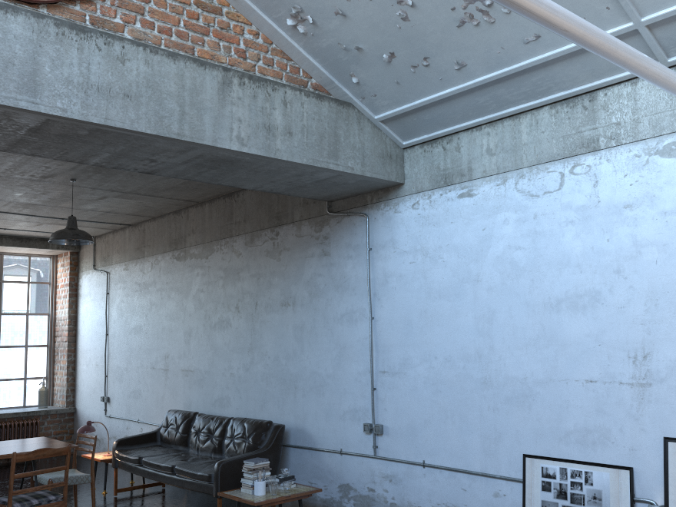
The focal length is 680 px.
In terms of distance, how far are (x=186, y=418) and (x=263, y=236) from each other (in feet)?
8.53

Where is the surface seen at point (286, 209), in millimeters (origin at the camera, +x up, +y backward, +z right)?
(522, -8046, -604)

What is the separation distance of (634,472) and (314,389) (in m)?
3.54

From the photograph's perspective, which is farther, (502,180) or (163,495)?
(163,495)

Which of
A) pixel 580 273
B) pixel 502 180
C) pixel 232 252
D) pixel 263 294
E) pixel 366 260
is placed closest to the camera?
pixel 580 273

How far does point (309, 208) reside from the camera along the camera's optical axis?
773 cm

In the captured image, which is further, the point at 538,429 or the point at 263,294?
the point at 263,294

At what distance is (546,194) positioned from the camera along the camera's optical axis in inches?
215

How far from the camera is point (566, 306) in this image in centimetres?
527

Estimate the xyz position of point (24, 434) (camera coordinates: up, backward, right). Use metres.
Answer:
(-3.10, -11.67, -5.36)

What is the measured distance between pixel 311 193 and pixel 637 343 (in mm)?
3467

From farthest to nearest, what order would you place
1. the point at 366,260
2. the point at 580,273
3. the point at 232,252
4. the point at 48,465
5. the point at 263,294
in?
the point at 48,465 > the point at 232,252 > the point at 263,294 > the point at 366,260 > the point at 580,273

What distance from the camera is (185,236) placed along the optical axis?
9816mm

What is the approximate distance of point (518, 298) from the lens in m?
5.60

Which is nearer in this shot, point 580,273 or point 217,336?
point 580,273

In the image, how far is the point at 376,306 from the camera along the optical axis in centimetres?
682

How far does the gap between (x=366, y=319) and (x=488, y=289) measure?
153 centimetres

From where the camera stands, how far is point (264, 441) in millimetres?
7518

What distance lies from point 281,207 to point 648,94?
4382mm

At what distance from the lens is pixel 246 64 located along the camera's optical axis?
5646mm

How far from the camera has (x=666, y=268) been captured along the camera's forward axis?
15.5 ft

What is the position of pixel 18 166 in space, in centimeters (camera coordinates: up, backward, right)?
(95, -744, -350)

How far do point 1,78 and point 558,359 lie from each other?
439 centimetres
